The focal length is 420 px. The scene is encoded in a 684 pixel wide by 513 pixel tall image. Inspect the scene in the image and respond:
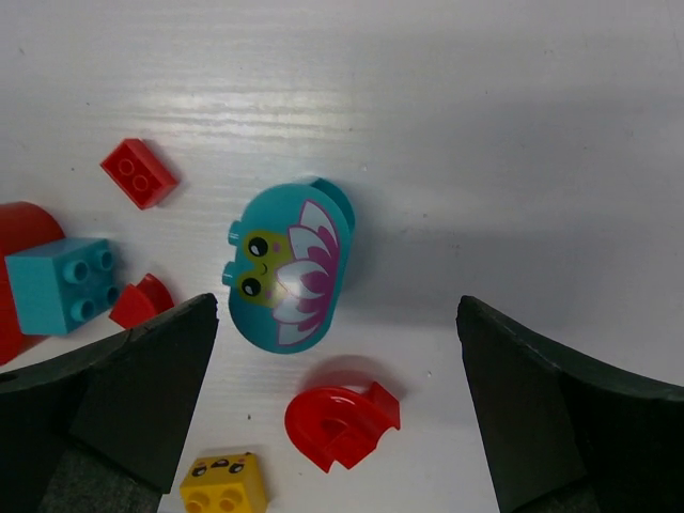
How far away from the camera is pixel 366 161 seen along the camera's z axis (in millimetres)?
165

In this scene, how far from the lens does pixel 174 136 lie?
0.17 meters

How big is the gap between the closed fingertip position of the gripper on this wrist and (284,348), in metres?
0.03

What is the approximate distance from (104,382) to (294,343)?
0.08m

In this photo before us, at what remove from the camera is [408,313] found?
18.1 centimetres

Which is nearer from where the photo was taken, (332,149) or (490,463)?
(490,463)

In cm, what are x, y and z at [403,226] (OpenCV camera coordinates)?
(2.2, -1.2, 17.1)

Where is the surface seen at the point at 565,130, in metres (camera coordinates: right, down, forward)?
(0.081, -0.047, 0.157)

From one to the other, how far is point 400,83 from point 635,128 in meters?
0.09

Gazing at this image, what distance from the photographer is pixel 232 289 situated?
152 millimetres

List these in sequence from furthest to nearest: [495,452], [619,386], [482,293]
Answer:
1. [482,293]
2. [495,452]
3. [619,386]

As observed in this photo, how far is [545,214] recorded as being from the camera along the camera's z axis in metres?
0.17

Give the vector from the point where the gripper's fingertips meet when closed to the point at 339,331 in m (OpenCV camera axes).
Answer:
(0.001, 0.016, 0.036)

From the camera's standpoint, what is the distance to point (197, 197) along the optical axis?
0.17 metres

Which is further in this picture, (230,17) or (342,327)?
(342,327)

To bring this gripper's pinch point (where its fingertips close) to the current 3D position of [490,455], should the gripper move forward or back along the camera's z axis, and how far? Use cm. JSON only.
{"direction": "back", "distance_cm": 3.4}

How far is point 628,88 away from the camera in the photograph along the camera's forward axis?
151 millimetres

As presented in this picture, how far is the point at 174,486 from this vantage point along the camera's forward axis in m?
0.21

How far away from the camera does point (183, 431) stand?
123 millimetres

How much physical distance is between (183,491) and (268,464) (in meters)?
0.04

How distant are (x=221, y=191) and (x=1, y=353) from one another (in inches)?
4.25

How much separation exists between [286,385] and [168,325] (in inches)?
3.65

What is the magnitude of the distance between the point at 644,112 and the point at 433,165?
79 millimetres

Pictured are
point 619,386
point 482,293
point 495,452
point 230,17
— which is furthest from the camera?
point 482,293

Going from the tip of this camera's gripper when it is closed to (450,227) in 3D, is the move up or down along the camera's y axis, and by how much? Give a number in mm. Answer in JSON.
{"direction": "up", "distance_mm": 29}

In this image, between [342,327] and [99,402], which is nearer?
[99,402]

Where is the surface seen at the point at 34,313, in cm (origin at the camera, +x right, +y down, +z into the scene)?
(-12.1, 2.3, 15.9)
